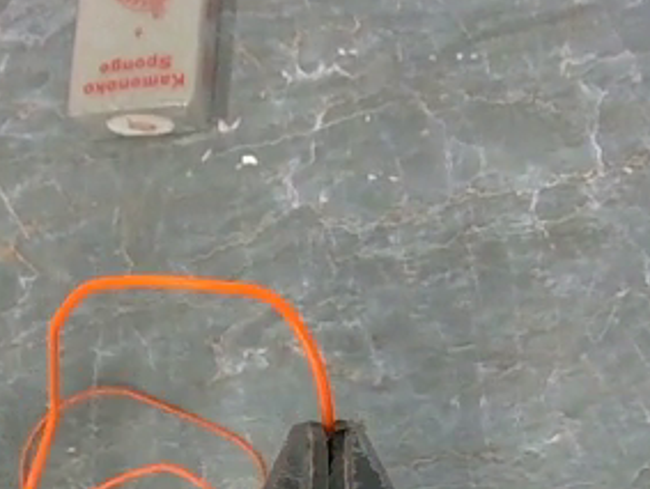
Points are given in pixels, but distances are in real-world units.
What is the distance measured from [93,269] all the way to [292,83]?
0.139 metres

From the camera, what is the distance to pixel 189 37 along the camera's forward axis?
0.465 m

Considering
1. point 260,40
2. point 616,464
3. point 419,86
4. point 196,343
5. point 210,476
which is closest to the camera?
point 616,464

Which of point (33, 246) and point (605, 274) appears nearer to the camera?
point (605, 274)

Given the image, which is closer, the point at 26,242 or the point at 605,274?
the point at 605,274

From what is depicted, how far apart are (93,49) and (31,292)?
0.129 m

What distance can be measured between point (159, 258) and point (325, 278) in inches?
3.37

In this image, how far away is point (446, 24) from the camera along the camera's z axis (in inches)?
18.48

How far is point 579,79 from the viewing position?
1.448ft

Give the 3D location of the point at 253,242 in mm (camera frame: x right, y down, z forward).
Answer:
(-35, 0, 443)

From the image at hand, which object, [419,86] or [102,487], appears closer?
[102,487]

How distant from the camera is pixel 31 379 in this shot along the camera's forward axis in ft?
1.438

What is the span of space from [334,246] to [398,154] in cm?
5.6

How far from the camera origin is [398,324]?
41.1cm

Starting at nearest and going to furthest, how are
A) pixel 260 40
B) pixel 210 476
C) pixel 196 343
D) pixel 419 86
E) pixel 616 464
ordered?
pixel 616 464 < pixel 210 476 < pixel 196 343 < pixel 419 86 < pixel 260 40

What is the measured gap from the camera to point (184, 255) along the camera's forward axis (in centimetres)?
44.7

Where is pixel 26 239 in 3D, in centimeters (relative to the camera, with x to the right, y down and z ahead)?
(-15.5, -0.2, 47.1)

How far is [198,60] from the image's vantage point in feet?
1.511

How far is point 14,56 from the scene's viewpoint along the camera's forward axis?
51.9cm

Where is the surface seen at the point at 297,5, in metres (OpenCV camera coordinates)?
(-0.014, -0.126, 0.493)

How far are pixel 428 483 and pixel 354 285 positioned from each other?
9.9 cm

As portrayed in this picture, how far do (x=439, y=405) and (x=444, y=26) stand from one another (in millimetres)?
197

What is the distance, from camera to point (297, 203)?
446 millimetres
